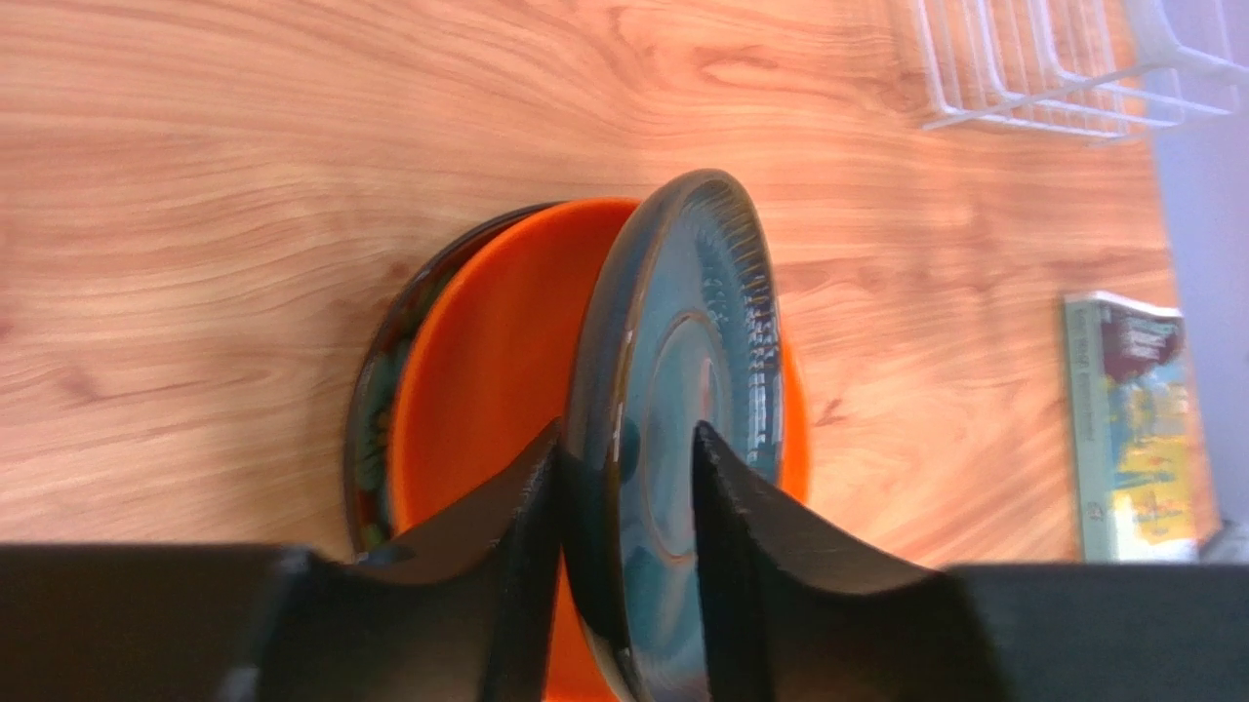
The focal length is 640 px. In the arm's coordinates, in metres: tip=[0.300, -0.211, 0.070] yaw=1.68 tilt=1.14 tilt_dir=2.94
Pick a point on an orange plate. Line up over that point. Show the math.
Orange plate: at (488, 373)
Going straight down, the gripper lands at: (630, 437)
Gap right in the picture ≈ -0.018 m
Gap up in the picture ≈ 0.019 m
Picture right, in the arm's axes = (cos(yaw), sin(yaw)) = (cos(1.68), sin(1.68)) = (-0.109, 0.994)
Picture up, in the arm's axes = (-sin(yaw), cos(yaw)) = (-0.994, -0.109)
Move = gap right × picture right + gap up × picture up = -0.018 × (-0.109, 0.994) + 0.019 × (-0.994, -0.109) = (-0.017, -0.020) m
Target = tip + move = (0.300, -0.211) + (-0.017, -0.020) = (0.283, -0.231) m
Distance to move = √((-0.017)² + (-0.020)²) = 0.026 m
Lined up already (within 0.02 m)? 0.026 ≥ 0.02, so no
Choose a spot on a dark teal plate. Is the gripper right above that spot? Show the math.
Dark teal plate: at (678, 349)
Going straight down, the gripper lands at: (630, 437)
Gap right in the picture ≈ 0.020 m
Gap up in the picture ≈ 0.024 m
Picture right, in the arm's axes = (cos(yaw), sin(yaw)) = (cos(1.68), sin(1.68)) = (-0.109, 0.994)
Picture up, in the arm's axes = (-sin(yaw), cos(yaw)) = (-0.994, -0.109)
Move = gap right × picture right + gap up × picture up = 0.020 × (-0.109, 0.994) + 0.024 × (-0.994, -0.109) = (-0.026, 0.017) m
Target = tip + move = (0.300, -0.211) + (-0.026, 0.017) = (0.274, -0.194) m
Distance to move = √((-0.026)² + 0.017²) = 0.031 m
Lined up (within 0.02 m)? 0.031 ≥ 0.02, so no
